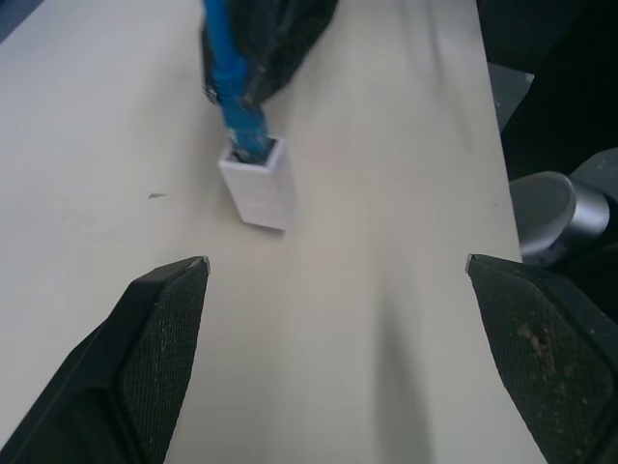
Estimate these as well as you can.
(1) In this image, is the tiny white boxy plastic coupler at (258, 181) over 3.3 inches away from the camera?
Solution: Yes.
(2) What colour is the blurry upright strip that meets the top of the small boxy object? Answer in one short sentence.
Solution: The strip is blue.
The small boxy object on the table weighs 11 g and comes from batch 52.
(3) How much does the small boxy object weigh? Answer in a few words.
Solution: 11 g
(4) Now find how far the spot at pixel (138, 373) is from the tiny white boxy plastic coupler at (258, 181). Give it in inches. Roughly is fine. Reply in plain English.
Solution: Approximately 3 inches.
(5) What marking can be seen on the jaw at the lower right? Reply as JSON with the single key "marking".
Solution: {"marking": "small pale specks"}
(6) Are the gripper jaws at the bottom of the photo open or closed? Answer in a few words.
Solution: Open, with nothing between them
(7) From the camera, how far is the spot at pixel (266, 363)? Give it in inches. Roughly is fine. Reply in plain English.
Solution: It's about 5 inches away.
